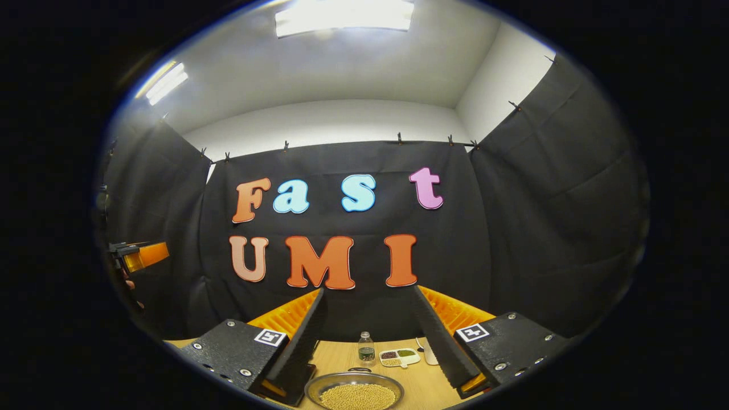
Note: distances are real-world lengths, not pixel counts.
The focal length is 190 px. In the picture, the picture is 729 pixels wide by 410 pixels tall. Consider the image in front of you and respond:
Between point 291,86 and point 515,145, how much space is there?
2.43 metres

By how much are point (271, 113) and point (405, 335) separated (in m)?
2.91

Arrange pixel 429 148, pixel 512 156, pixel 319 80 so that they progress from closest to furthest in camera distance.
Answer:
pixel 512 156, pixel 429 148, pixel 319 80

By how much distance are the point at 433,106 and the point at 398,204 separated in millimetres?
2148

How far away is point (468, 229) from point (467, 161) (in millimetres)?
468

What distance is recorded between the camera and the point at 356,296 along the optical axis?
2.375ft

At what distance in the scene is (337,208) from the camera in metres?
0.83

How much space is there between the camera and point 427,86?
5.665 feet

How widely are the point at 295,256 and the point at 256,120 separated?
2.28 m

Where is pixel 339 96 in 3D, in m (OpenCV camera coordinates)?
(-0.353, -1.699, 1.964)

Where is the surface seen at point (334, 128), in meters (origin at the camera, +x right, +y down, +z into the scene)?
(-0.351, -1.036, 1.844)

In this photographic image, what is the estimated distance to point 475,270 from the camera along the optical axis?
0.73 m

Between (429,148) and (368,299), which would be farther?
(429,148)

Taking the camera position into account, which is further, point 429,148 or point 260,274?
point 429,148

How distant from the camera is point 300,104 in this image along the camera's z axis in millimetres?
1966

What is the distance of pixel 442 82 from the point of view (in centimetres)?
160.9

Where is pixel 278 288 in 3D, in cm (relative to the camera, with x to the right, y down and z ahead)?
(-42.1, 43.4, 72.6)

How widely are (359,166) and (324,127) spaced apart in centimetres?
131.8

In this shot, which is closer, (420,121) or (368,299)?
(368,299)

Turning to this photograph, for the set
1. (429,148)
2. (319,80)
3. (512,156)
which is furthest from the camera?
(319,80)

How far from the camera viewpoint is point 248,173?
0.93 m

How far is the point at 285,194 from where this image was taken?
33.46 inches

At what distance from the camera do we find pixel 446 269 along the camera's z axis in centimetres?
74.4
